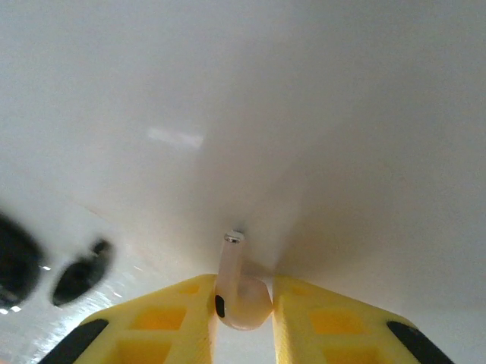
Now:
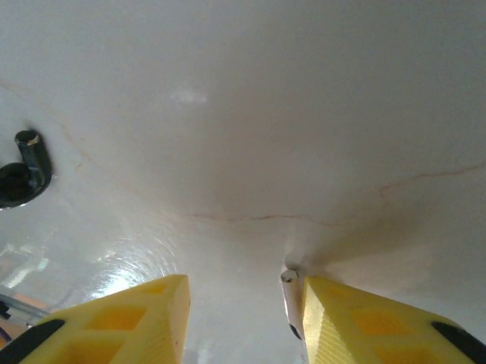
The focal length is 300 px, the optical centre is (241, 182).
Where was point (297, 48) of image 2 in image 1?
[361, 226]
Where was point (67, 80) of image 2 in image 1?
[158, 215]
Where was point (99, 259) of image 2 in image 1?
hidden
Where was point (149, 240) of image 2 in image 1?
hidden
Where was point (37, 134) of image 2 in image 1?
[107, 243]
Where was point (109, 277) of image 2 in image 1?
hidden
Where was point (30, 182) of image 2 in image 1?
[89, 281]
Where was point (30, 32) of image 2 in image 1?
[140, 185]
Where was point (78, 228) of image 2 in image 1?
hidden
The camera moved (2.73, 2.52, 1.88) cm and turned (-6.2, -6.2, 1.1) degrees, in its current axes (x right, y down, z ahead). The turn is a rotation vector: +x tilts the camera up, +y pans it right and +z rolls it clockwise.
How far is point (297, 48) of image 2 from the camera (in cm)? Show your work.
Same point in image 1: (361, 226)
Lens distortion: small
With the camera's turn undone = (361, 226) rotated by (6.2, 6.2, -1.1) degrees = (400, 192)
Shift in y = 192 - 48 = 144 px
Pixels from centre = 192 - 182 = 10 px
Depth = (focal length * move down - pixels from centre * move ahead) / shift = (300 * 2.52 - 10 * 1.88) / 144 = (756 - 18.8) / 144 = 737.2 / 144 = 5.1 cm
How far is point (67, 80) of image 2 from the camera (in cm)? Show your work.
Same point in image 1: (158, 215)
Lens distortion: small
With the camera's turn undone = (158, 215) rotated by (6.2, 6.2, -1.1) degrees = (193, 183)
Shift in x = 193 - 67 = 126 px
Pixels from centre = 193 - 241 = -48 px
Depth = (focal length * move right - pixels from centre * move ahead) / shift = (300 * 2.73 - (-48) * 1.88) / 126 = (819 - (-90.24)) / 126 = 909.24 / 126 = 7.2 cm
